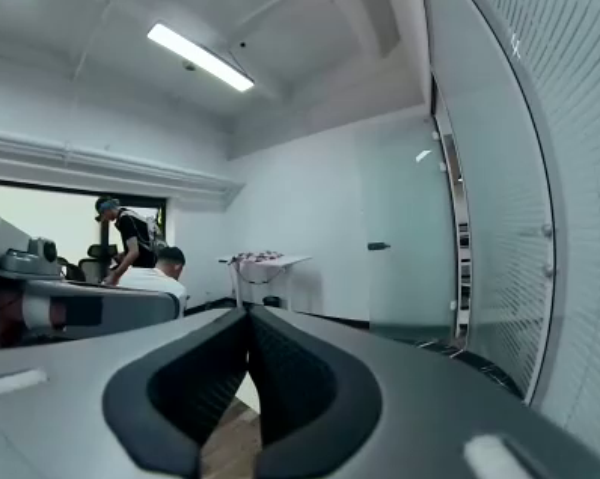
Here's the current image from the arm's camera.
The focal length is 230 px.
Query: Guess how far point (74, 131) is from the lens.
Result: about 146.2 cm
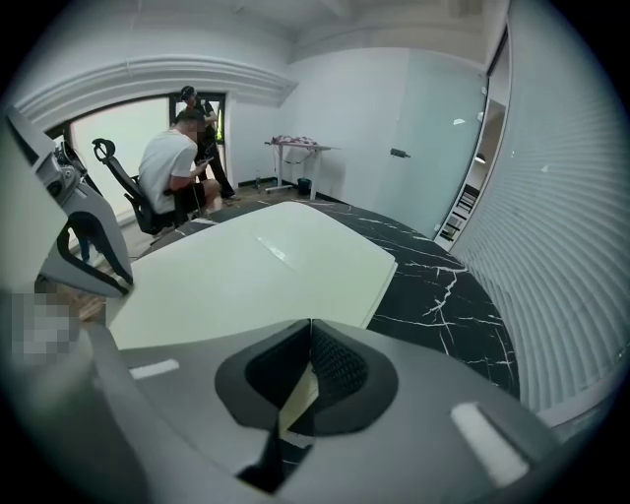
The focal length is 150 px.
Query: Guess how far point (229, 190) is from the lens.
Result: about 187.8 cm
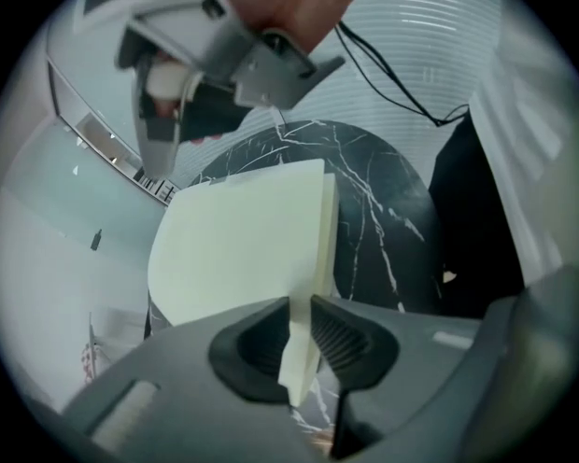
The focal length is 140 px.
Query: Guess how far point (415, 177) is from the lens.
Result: about 16.5 cm
